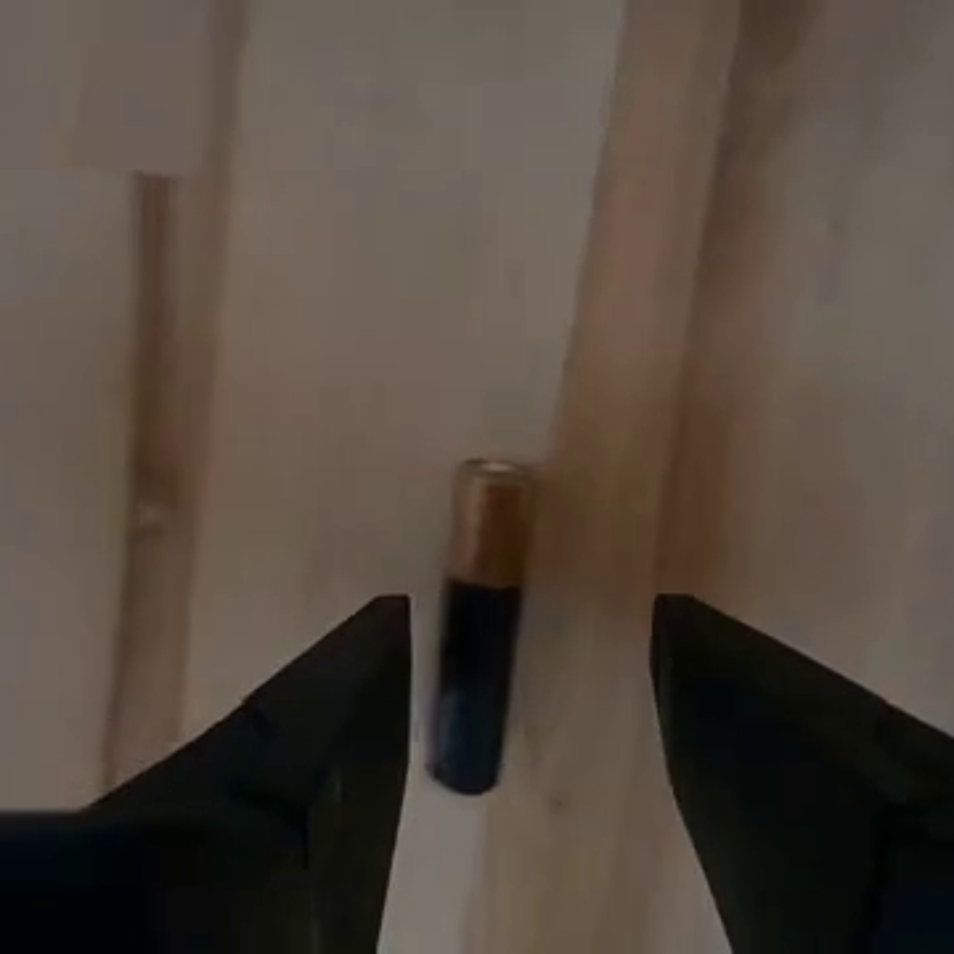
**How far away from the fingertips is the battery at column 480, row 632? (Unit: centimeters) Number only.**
0.6

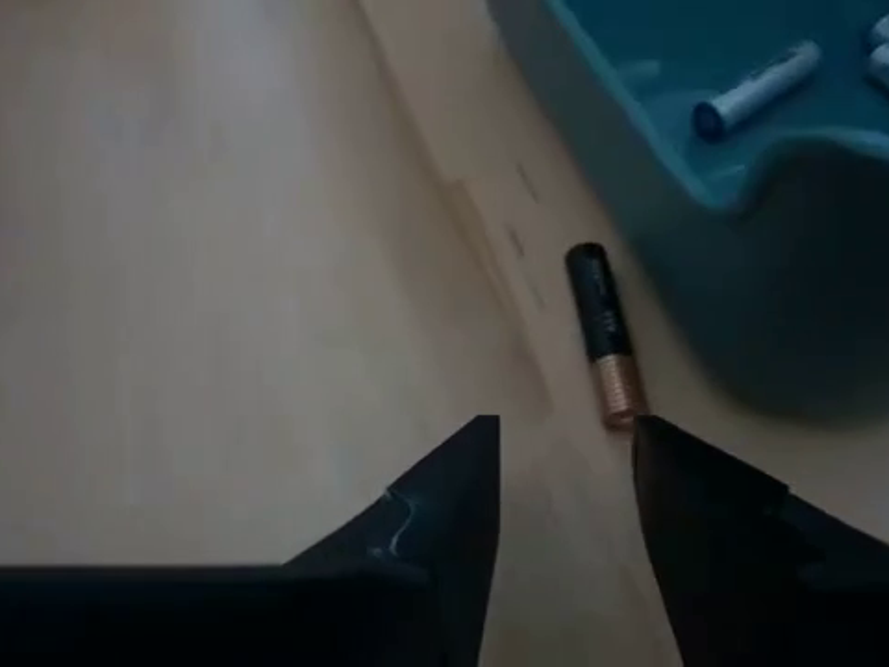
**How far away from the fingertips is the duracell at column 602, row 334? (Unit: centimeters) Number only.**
3.2

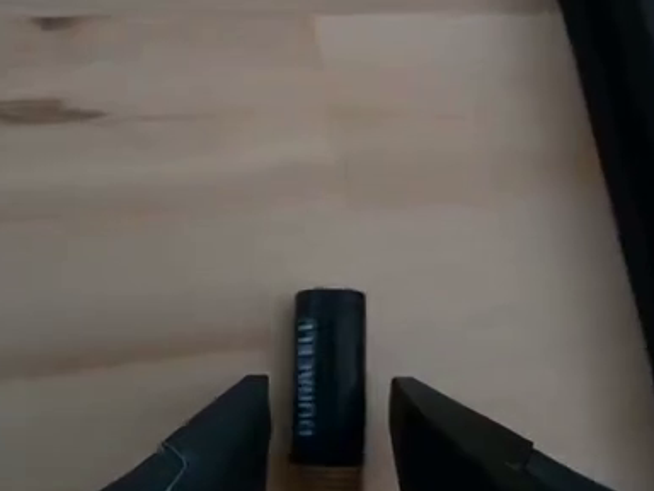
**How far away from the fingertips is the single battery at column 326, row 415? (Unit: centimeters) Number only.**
1.1

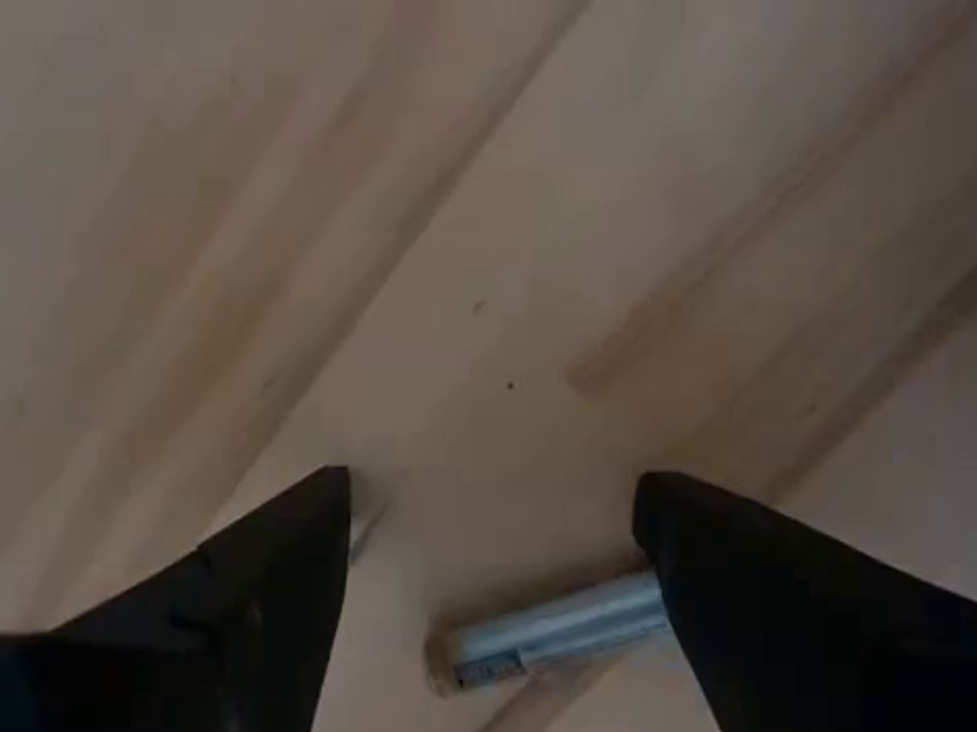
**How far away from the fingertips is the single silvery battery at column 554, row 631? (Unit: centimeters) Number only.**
2.2

